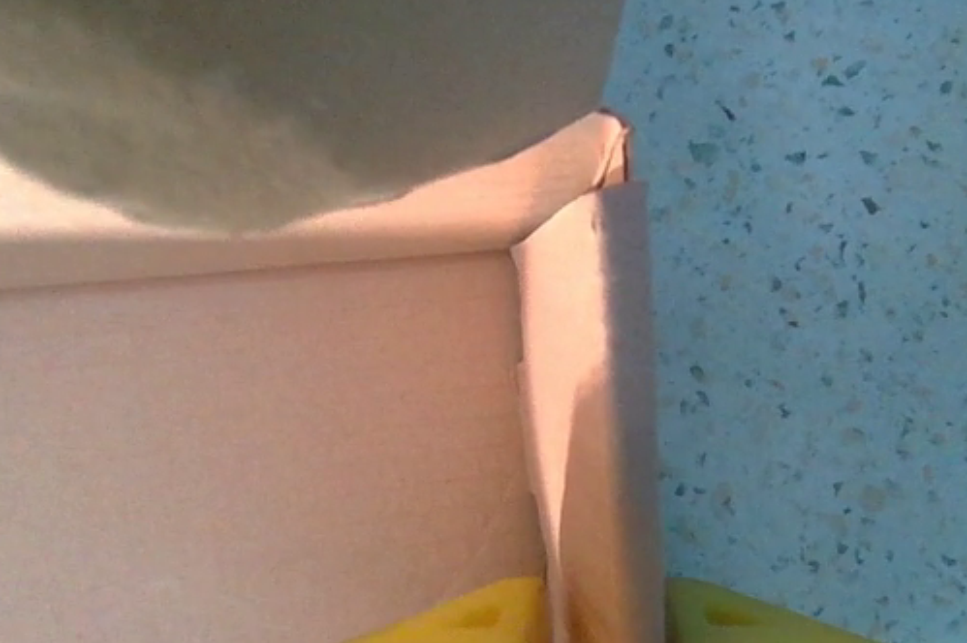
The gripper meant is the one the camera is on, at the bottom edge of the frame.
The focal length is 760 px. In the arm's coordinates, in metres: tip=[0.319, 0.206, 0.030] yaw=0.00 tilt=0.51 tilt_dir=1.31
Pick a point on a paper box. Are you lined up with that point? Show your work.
Paper box: pixel (249, 450)
Going straight down, the gripper lands at: (601, 618)
Gap right in the image ≈ -0.045 m
Gap up in the image ≈ 0.020 m
Image right, in the arm's axes = (cos(yaw), sin(yaw)) = (cos(0.00), sin(0.00)) = (1.000, 0.000)
Image up, in the arm's axes = (-sin(yaw), cos(yaw)) = (0.000, 1.000)
Move = gap right × image right + gap up × image up = -0.045 × (1.000, 0.000) + 0.020 × (0.000, 1.000) = (-0.045, 0.020) m
Goal = tip + move = (0.319, 0.206) + (-0.045, 0.020) = (0.274, 0.226) m
Length of the move = √((-0.045)² + 0.020²) = 0.049 m
Lined up (within 0.02 m)? 0.049 ≥ 0.02, so no
